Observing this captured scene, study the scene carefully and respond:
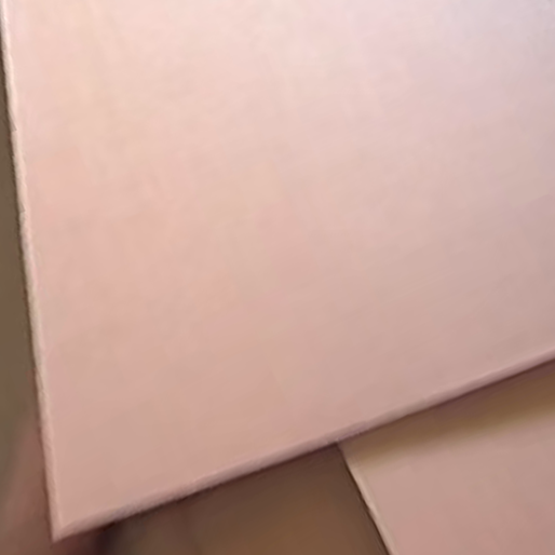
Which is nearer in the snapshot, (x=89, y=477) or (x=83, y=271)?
(x=89, y=477)

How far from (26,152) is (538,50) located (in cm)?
25.7

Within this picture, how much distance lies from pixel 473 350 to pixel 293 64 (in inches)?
7.06

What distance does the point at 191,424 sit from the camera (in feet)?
0.985

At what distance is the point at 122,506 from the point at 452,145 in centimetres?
20.4

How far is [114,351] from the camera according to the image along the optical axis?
0.311 meters

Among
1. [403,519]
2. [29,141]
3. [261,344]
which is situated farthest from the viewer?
[29,141]

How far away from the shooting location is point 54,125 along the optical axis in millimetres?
368

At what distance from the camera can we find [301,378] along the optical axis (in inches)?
12.20

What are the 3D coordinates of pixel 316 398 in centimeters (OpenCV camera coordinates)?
(1.6, 4.5, 30.6)

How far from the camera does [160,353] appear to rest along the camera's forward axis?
0.313 m

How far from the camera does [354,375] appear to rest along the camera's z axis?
310 millimetres

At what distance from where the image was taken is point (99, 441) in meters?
0.295

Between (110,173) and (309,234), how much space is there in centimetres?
9.3

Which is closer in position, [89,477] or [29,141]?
[89,477]

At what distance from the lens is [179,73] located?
1.288 feet

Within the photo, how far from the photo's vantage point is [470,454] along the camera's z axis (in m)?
0.295

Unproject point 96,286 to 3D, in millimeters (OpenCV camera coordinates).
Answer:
(-69, 1, 325)

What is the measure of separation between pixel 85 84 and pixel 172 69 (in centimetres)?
4.1

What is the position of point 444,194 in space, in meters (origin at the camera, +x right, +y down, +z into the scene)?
(0.077, -0.037, 0.346)

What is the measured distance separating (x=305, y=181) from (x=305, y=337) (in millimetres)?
77

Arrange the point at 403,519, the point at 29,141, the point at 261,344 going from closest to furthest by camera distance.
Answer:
1. the point at 403,519
2. the point at 261,344
3. the point at 29,141

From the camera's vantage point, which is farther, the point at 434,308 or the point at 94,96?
the point at 94,96
